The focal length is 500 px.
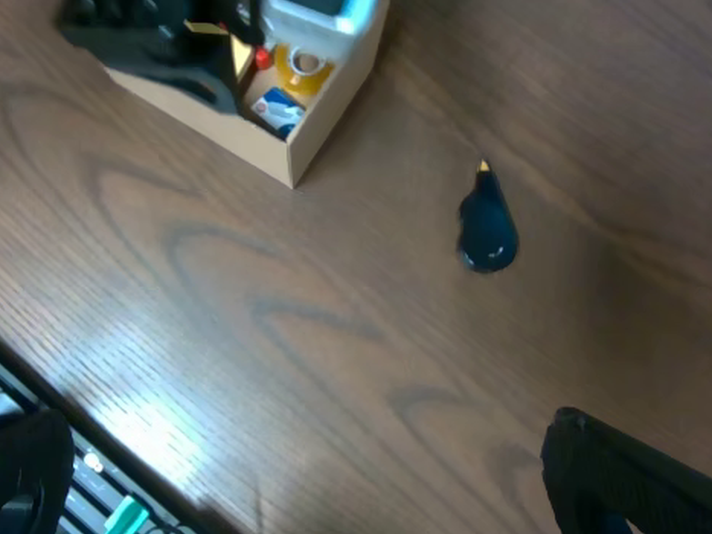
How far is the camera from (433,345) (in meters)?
0.421

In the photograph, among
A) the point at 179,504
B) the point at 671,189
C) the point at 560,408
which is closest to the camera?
the point at 179,504

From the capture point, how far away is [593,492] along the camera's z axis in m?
0.080

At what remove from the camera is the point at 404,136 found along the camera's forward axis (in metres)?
0.445

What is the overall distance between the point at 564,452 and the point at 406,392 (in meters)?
0.332

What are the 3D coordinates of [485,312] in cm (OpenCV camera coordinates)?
(10.7, 3.8, 42.9)

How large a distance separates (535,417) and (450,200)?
192mm

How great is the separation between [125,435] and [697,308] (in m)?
0.489

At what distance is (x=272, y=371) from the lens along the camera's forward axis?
1.328ft

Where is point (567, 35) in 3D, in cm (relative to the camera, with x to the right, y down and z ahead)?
(19.3, -21.2, 47.5)

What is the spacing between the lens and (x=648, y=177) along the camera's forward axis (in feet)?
1.514

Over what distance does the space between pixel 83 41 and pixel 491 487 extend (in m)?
0.413

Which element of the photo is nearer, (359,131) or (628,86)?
(359,131)

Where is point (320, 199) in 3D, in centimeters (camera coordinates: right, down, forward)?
(-3.1, -5.9, 43.0)

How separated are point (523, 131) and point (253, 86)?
0.797ft

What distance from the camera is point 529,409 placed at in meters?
0.421

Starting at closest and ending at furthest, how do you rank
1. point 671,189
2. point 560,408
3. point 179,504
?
point 179,504 < point 560,408 < point 671,189

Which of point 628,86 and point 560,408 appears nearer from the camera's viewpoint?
point 560,408

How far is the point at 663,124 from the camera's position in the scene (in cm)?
47.0

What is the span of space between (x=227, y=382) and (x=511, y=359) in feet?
0.773

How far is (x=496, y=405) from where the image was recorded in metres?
0.419

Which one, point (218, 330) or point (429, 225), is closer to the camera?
point (218, 330)

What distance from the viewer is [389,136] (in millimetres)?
444
